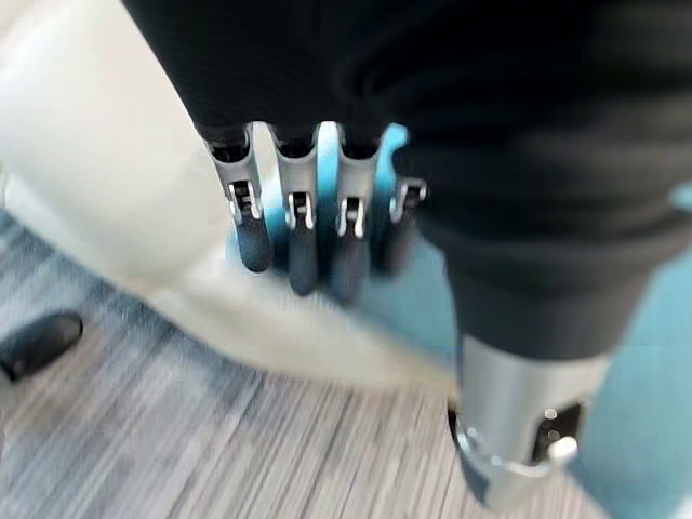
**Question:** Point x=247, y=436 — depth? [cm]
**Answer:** Roughly 63.7cm.

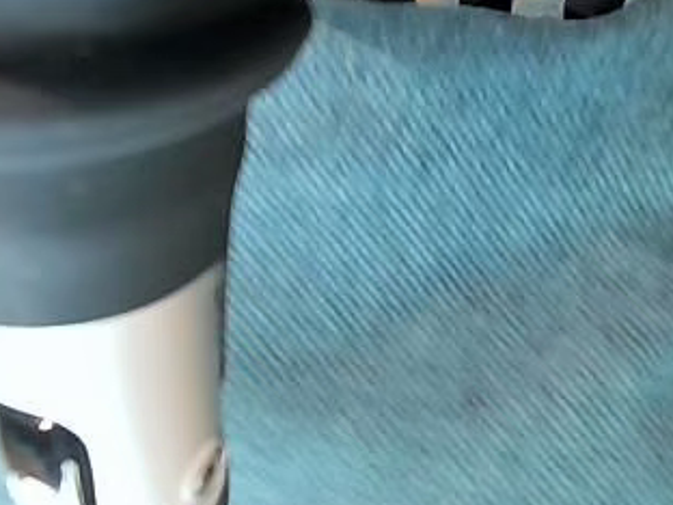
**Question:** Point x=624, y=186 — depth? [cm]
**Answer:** Roughly 14.8cm.

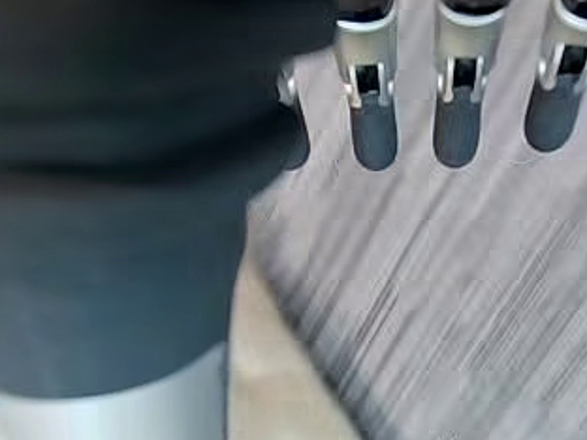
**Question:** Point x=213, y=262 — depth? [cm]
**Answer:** Roughly 6.9cm.

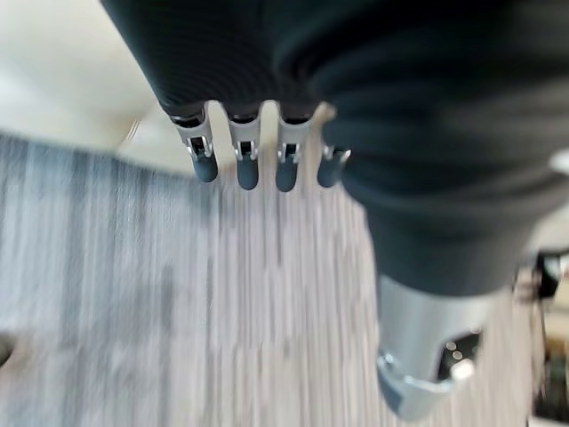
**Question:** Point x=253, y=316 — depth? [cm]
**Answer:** Roughly 79.1cm.

